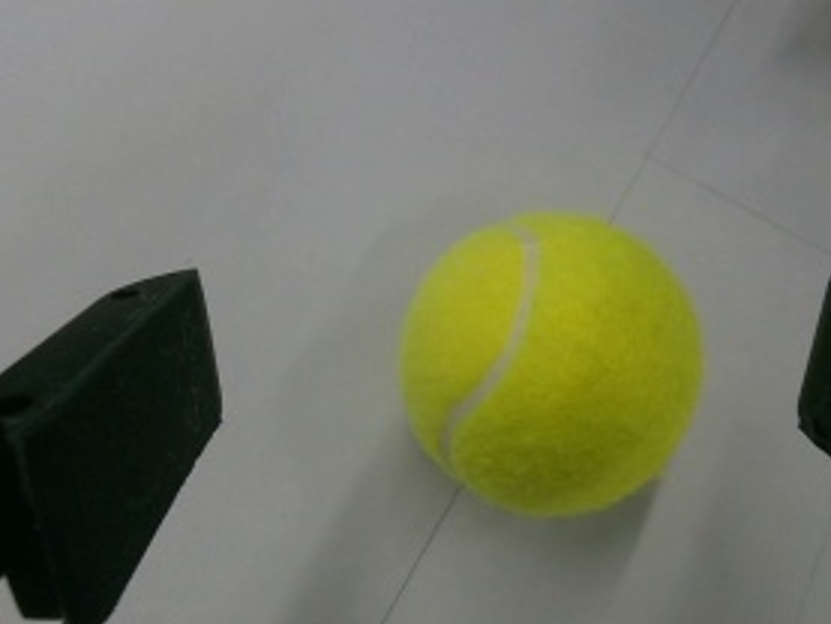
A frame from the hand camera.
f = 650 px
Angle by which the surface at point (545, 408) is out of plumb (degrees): 55
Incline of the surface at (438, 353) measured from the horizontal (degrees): 55
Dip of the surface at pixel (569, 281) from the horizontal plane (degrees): 8
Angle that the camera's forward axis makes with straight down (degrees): 24
